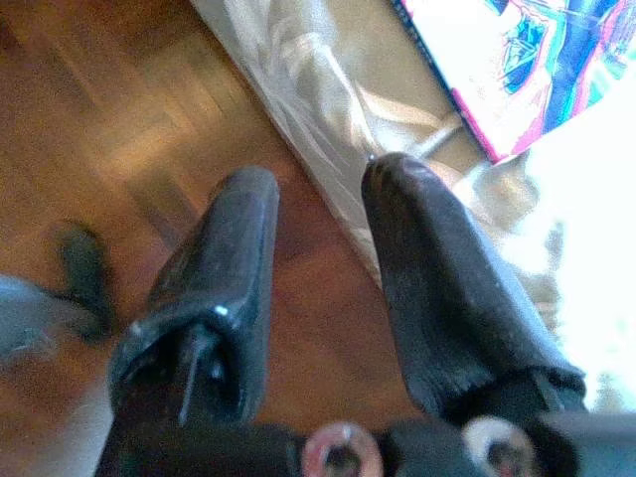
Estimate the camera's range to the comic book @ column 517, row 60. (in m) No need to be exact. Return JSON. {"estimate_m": 0.23}
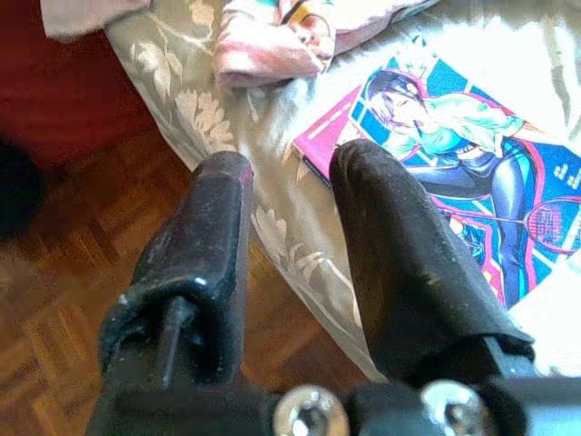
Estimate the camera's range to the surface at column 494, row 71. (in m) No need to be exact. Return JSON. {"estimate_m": 0.33}
